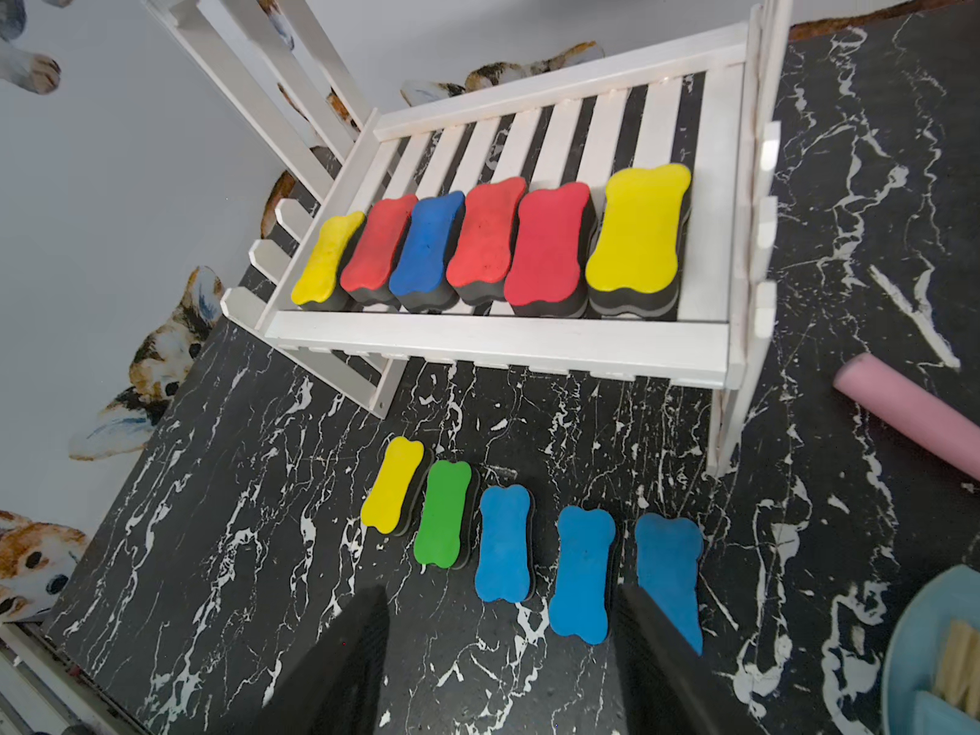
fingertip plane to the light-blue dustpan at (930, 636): 0.065 meters
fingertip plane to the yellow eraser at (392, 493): 0.196 meters
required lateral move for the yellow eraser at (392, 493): left
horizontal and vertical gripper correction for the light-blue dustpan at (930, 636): 0.203 meters to the right; 0.107 meters down
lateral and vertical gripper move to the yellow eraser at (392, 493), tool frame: 0.095 meters to the left; 0.143 meters down
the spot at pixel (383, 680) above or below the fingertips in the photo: below
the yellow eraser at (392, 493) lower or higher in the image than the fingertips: higher
